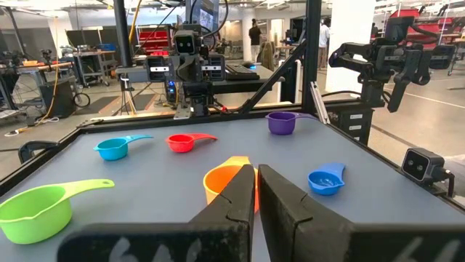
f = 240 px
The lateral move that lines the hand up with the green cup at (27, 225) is 27.1 centimetres left.
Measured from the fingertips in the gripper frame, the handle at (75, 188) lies 25.0 centimetres left, 14.1 centimetres down and 20.3 centimetres forward.
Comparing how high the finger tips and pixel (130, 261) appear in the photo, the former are higher.
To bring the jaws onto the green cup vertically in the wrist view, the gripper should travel 15.3 centimetres down.
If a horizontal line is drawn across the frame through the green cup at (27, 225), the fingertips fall above it.
